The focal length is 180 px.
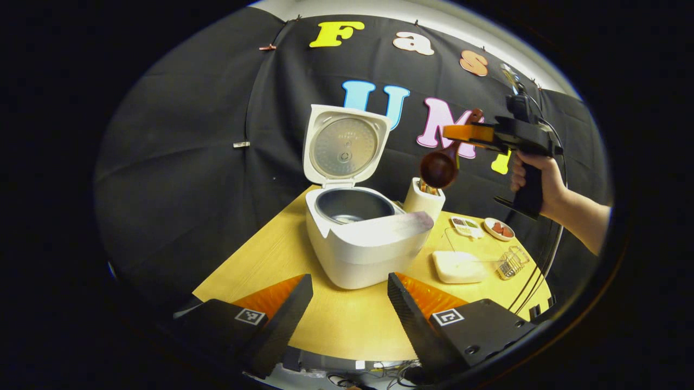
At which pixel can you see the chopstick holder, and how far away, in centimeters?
[424,199], 54.8 centimeters

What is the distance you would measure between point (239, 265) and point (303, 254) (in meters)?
0.177

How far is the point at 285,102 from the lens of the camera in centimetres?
71.3

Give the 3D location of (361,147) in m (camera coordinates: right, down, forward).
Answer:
(0.038, -0.167, 0.475)

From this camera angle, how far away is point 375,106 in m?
0.709

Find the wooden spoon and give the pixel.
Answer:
(440, 167)

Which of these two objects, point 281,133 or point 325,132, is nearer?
point 325,132

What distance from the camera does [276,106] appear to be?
730 millimetres

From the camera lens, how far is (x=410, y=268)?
425 millimetres

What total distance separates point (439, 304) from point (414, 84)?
3.048 ft

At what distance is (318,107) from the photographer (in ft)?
1.146

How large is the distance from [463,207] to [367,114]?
0.817 m

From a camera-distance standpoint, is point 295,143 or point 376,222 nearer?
point 376,222

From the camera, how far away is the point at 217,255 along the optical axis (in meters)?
0.693

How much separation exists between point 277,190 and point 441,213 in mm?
880

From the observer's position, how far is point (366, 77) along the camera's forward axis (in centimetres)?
64.0

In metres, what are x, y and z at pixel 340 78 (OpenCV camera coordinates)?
(-0.038, -0.668, 0.654)

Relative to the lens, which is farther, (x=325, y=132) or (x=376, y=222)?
(x=325, y=132)

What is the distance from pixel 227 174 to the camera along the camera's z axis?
2.308ft

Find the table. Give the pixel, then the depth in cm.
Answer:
[303, 244], 47.2 cm
